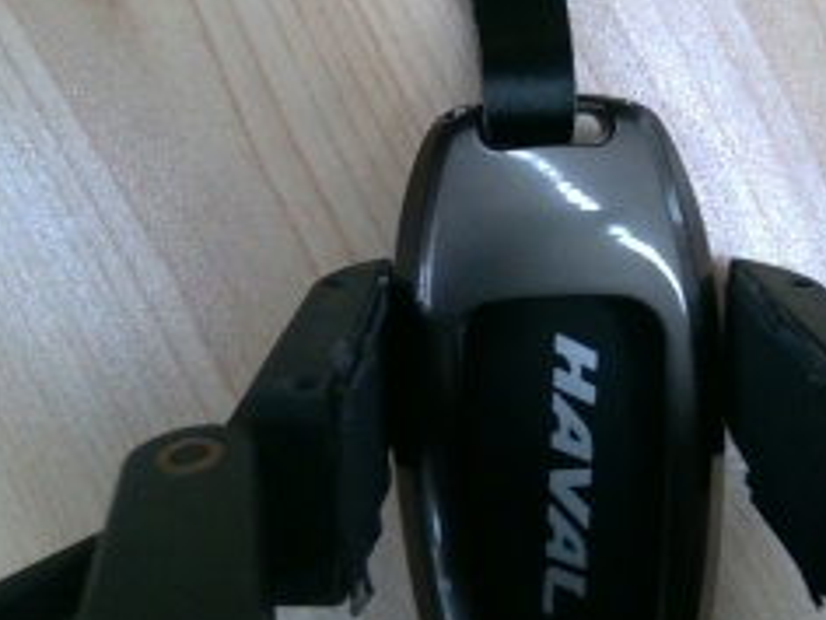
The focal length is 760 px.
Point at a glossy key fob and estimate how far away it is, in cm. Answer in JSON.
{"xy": [561, 439], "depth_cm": 8.3}
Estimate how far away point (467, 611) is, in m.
0.086
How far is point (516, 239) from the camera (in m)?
0.082
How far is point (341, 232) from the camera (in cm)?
10.8
